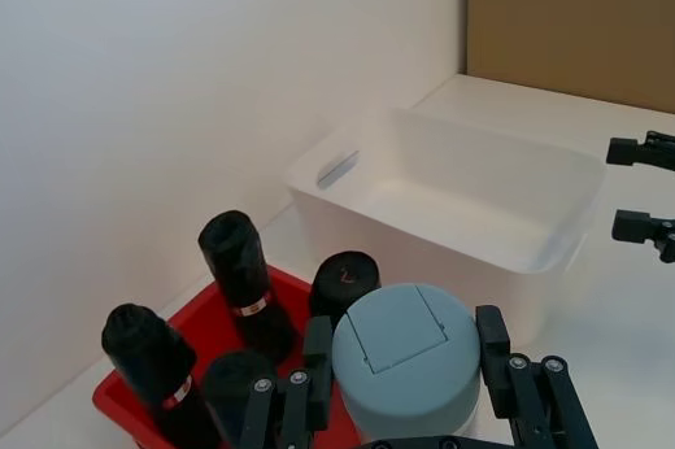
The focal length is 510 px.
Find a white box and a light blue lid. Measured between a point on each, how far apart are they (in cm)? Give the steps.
White box: pixel (478, 213), depth: about 63.6 cm
Light blue lid: pixel (405, 343), depth: about 17.0 cm
Difference across the image: about 11.0 cm
Depth difference = 63.6 - 17.0 = 46.6 cm
Distance = sqrt(difference across the image^2 + depth difference^2) = sqrt(11.0^2 + 46.6^2) = 47.9 cm
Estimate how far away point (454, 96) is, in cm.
91.1
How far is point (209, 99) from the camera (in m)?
0.540
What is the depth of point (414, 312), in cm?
17.6
